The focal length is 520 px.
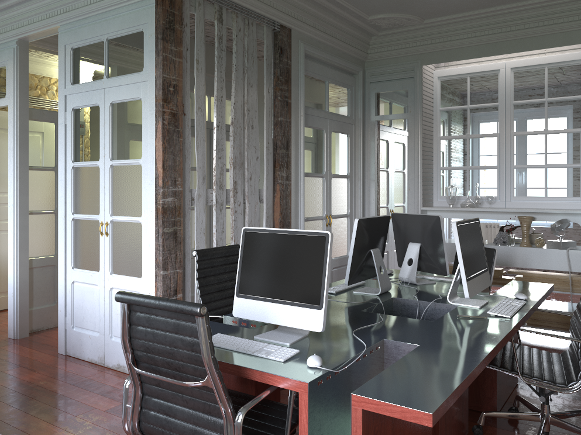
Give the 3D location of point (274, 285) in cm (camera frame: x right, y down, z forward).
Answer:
(-7, 30, 231)

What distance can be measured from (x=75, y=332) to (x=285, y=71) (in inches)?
110

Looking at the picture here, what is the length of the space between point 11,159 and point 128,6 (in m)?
1.98

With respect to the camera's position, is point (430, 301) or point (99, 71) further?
point (99, 71)

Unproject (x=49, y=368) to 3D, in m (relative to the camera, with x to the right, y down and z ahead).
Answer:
(-1.88, 1.17, 4.11)

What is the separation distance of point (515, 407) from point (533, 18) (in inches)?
130

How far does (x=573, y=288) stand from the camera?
4579mm

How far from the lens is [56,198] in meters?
5.23

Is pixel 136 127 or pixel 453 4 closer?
pixel 136 127

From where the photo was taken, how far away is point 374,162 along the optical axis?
558cm

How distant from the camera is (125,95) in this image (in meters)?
3.87

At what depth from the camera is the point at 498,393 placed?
10.7 feet

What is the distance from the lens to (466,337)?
2.35m

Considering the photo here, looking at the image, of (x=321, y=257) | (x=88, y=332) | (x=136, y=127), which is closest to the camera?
(x=321, y=257)

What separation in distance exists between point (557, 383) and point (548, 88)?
130 inches

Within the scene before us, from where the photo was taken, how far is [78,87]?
4.18 meters

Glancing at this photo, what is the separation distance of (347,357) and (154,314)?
765 mm

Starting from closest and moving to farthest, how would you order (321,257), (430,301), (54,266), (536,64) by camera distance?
(321,257) → (430,301) → (536,64) → (54,266)

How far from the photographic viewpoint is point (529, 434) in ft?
9.91

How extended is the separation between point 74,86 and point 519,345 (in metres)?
3.81

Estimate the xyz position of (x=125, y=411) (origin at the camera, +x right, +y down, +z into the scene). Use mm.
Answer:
(-637, 747, 2047)

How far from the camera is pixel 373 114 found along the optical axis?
5.56 meters

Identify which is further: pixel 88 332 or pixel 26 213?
pixel 26 213
